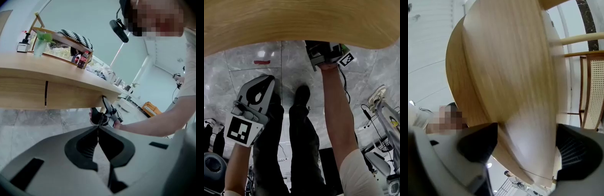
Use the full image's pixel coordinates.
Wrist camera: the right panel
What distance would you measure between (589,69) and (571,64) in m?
0.302

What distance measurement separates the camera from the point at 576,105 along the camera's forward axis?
1.924 ft

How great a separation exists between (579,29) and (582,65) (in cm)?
32.3

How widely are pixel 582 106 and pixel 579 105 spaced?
4.5 centimetres

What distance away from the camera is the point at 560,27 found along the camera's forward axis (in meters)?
0.348

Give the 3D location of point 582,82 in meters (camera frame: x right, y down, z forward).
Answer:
(0.679, -0.122, 0.439)

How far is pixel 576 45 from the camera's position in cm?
34.0

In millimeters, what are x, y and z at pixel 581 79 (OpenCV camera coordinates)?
(671, -151, 440)

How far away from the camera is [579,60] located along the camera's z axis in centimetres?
38.4

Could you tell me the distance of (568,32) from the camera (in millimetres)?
325

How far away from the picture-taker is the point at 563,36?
1.235ft

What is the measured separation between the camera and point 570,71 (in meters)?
0.494

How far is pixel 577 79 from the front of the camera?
0.476 metres
